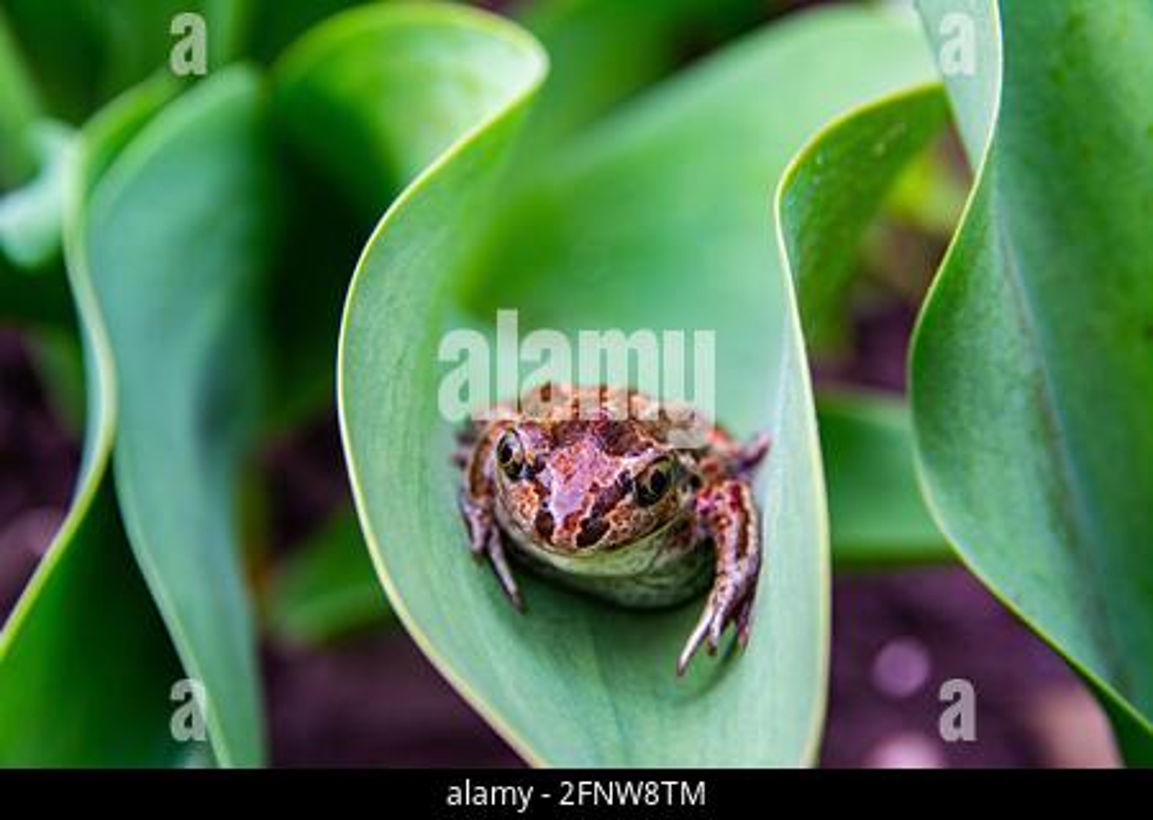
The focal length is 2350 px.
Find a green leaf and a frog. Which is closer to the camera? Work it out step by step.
Green leaf: at (188, 372), depth ≈ 31.7 cm
Frog: at (618, 503), depth ≈ 26.8 cm
Comparison: 26.8 < 31.7
Closer to the camera: frog
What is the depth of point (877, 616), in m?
0.406
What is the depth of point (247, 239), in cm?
33.3
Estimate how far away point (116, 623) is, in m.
0.294
